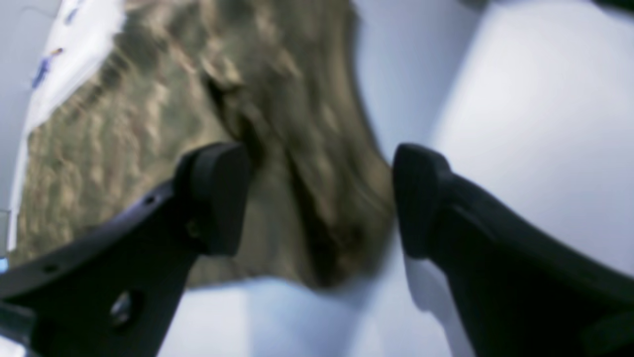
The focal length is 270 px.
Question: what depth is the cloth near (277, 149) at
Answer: Roughly 199 millimetres from the viewpoint.

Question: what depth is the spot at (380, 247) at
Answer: Roughly 166 millimetres from the viewpoint.

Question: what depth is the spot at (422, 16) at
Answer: Roughly 178 millimetres from the viewpoint.

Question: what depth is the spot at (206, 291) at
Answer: Roughly 232 millimetres from the viewpoint.

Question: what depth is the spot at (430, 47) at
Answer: Roughly 173 millimetres from the viewpoint.

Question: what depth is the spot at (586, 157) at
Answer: Roughly 128 millimetres from the viewpoint.

